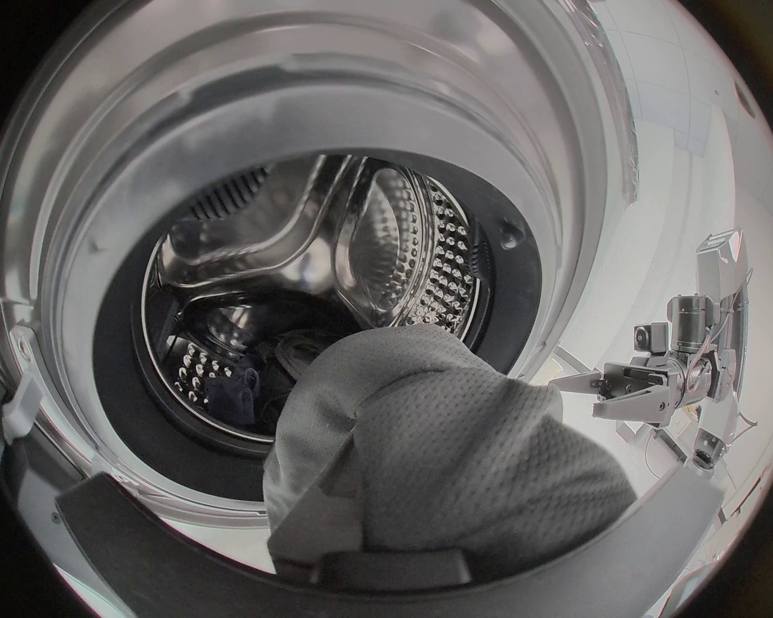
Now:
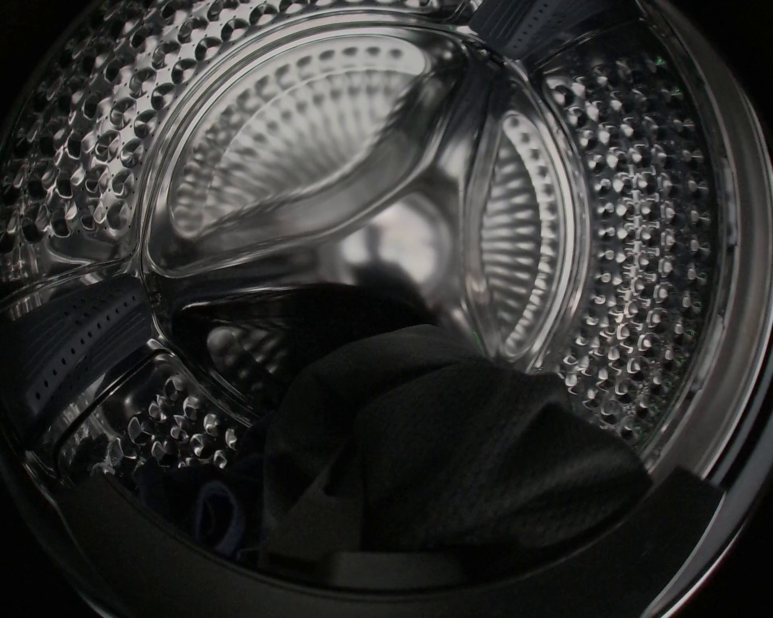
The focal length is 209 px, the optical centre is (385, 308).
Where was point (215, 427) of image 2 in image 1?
[218, 368]
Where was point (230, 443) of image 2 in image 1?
[227, 374]
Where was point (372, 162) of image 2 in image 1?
[293, 231]
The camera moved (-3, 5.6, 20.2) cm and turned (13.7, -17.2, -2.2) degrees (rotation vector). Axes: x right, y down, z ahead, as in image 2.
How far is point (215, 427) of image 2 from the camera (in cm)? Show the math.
Same point in image 1: (218, 368)
Lens distortion: too large to triangulate
Depth ~ 17.2 cm
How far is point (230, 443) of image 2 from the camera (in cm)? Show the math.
Same point in image 1: (227, 374)
Lens distortion: too large to triangulate
Depth ~ 17.2 cm
